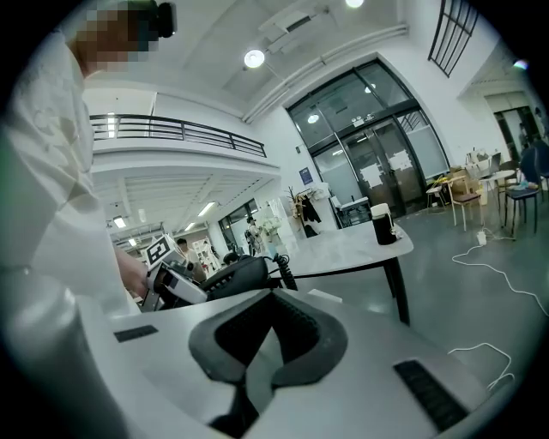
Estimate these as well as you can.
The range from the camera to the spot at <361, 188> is 3.05 m.
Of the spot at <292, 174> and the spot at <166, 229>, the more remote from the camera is the spot at <292, 174>.
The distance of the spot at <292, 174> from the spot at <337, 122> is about 2.06 m.
